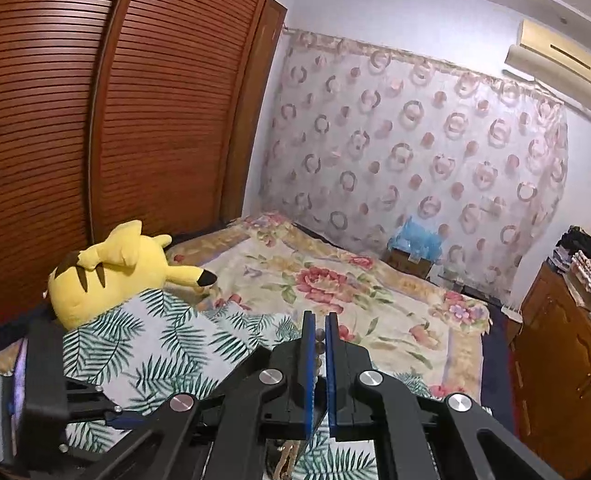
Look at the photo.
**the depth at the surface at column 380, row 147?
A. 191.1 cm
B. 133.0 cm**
A. 191.1 cm

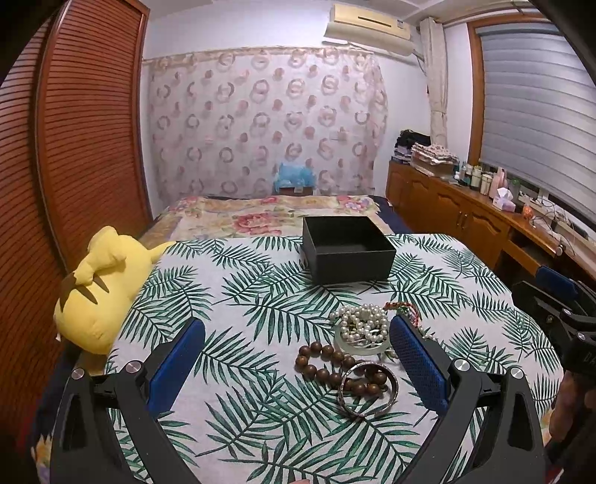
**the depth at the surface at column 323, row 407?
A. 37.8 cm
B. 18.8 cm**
B. 18.8 cm

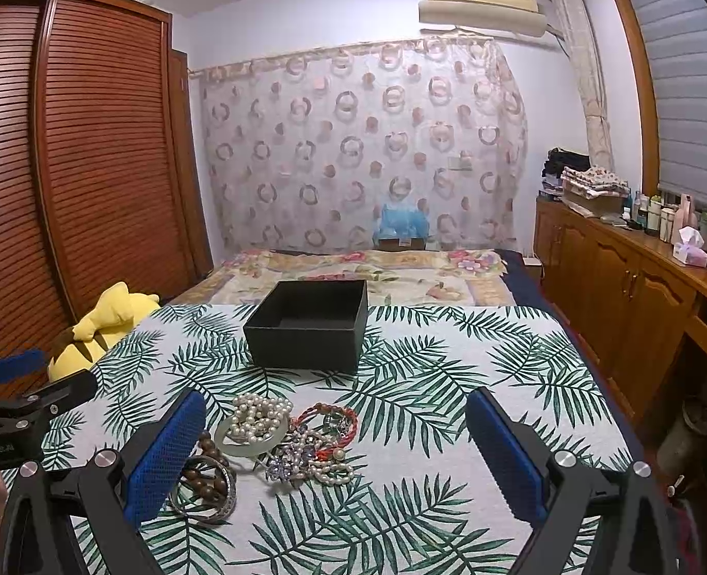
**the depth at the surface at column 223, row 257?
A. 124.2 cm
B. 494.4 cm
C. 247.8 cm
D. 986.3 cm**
C. 247.8 cm

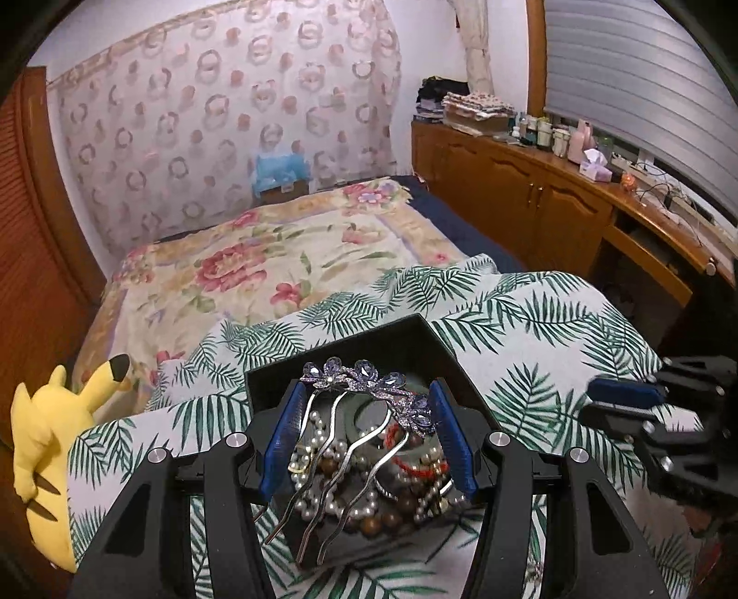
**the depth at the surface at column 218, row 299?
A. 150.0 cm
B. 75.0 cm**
B. 75.0 cm

